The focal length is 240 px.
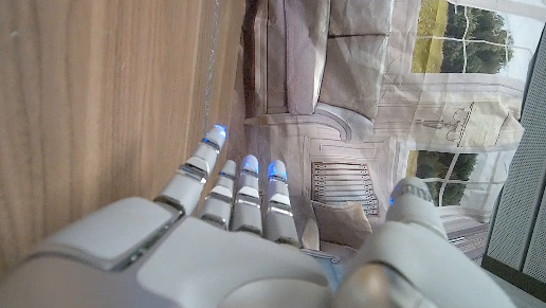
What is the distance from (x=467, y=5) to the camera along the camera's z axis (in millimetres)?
614

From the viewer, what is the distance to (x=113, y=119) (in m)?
0.169

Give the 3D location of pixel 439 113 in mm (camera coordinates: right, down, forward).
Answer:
(433, -93, 628)

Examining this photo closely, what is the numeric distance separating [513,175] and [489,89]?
0.995 meters

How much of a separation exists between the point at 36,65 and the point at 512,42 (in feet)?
3.010

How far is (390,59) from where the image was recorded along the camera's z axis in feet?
2.029

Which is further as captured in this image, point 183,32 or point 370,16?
point 370,16

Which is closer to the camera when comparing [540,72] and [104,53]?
[104,53]

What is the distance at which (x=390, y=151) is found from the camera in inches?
26.72

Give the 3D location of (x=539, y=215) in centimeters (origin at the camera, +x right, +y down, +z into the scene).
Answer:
(134.0, 29.0, 117.9)

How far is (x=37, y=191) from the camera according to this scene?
0.379 feet

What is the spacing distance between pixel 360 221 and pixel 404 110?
29.7 centimetres

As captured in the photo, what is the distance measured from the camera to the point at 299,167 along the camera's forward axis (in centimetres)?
61.6

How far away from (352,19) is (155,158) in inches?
22.91

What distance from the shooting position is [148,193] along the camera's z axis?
0.759ft

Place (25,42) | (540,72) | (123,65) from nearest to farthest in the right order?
(25,42)
(123,65)
(540,72)

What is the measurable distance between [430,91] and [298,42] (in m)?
0.350

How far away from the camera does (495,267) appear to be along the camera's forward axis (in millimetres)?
1307

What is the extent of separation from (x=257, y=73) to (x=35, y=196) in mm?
562

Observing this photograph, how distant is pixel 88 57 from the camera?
14.1 cm

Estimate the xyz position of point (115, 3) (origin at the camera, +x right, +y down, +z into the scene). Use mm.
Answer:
(-101, -88, 161)

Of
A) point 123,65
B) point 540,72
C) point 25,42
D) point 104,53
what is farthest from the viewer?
point 540,72

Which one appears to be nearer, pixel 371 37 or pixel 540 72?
pixel 371 37
